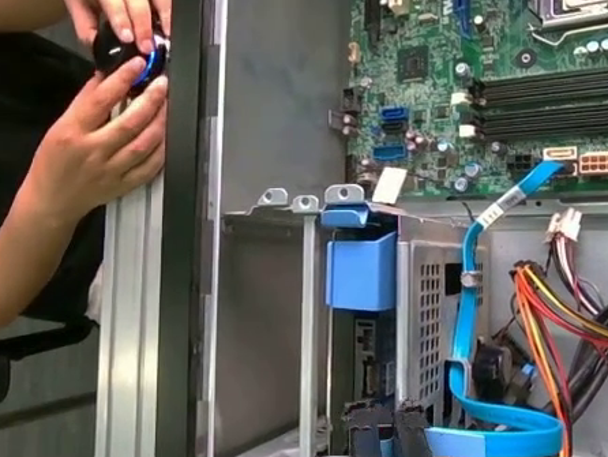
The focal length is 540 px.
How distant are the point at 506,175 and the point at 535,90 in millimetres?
52

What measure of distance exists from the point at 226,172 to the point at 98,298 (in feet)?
2.29

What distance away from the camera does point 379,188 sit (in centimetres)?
30.1

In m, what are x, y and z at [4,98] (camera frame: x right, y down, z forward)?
(-0.384, -0.167, 0.718)

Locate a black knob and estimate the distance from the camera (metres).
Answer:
(131, 52), 0.475 metres

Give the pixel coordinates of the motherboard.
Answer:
(566, 25)

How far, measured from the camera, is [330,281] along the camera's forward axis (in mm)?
214

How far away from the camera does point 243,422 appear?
27.4 centimetres

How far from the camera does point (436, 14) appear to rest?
347mm

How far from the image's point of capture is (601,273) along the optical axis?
0.29 m

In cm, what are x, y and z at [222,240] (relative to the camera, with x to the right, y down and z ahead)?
(-3.5, 0.5, 24.2)

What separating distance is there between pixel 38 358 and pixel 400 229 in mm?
1817

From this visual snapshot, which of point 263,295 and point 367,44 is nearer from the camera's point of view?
point 263,295

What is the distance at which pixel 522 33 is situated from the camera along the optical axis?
0.32m

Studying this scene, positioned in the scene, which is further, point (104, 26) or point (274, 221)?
point (104, 26)

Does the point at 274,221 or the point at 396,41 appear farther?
the point at 396,41

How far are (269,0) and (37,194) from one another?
321 mm

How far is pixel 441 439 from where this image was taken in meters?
0.16

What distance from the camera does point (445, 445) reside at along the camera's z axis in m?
0.16
